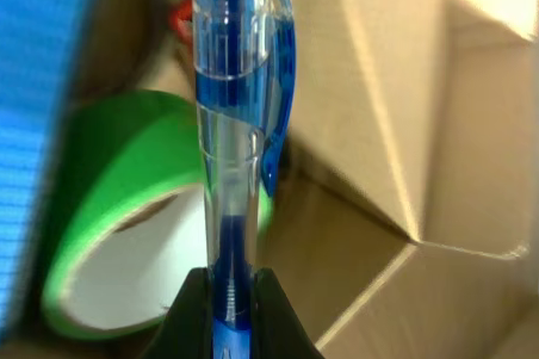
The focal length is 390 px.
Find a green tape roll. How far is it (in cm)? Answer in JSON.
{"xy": [93, 286], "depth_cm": 12.9}
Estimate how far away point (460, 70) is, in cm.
20.5
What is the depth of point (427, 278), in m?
0.418
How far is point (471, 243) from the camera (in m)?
0.148
